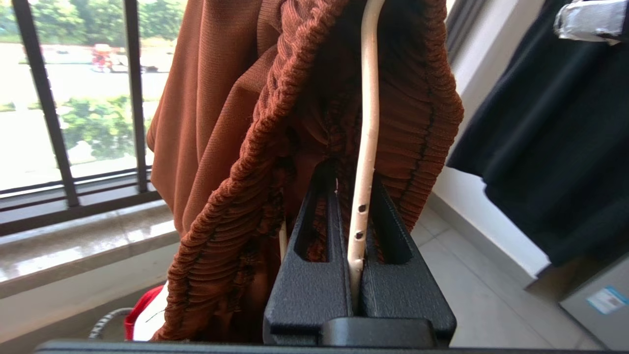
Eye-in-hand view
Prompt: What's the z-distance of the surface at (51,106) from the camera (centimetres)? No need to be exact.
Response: 59

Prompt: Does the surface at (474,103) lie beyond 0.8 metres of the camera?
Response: Yes.

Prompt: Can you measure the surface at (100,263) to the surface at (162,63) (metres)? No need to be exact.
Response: 0.46

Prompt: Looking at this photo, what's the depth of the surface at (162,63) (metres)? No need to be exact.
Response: 0.67

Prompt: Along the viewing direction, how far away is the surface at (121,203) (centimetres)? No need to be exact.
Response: 75

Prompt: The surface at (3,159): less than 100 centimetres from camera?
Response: Yes.

